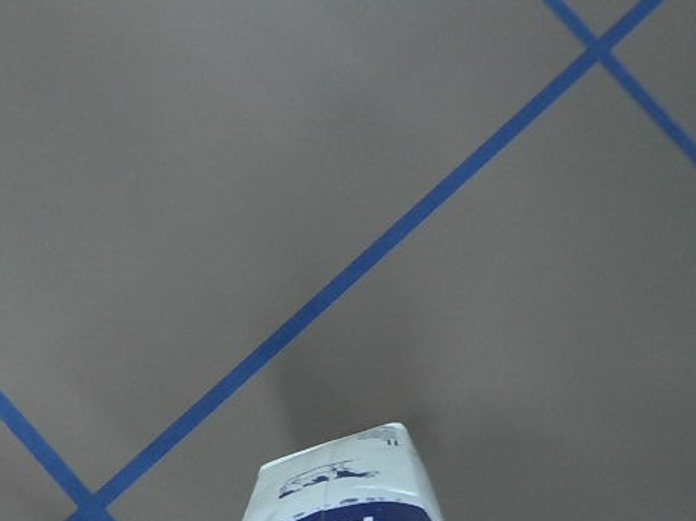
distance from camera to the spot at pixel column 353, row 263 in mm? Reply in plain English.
Relative to the camera, the spot at pixel column 353, row 263 sits at a depth of 401 mm.
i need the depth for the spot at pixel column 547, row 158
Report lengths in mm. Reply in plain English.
The z-distance from the camera to the spot at pixel column 547, row 158 is 419 mm.
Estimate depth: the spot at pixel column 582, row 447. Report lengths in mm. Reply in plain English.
The spot at pixel column 582, row 447 sits 397 mm from the camera.
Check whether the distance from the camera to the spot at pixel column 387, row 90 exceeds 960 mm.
nope
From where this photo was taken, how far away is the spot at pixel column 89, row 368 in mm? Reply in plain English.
In camera coordinates, the spot at pixel column 89, row 368 has a depth of 381 mm.
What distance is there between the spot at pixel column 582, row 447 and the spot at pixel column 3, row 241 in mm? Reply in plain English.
Measured in 3D, the distance from the spot at pixel column 582, row 447 to the spot at pixel column 3, row 241 is 352 mm.
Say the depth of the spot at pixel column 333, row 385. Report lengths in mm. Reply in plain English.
In camera coordinates, the spot at pixel column 333, row 385 has a depth of 390 mm.
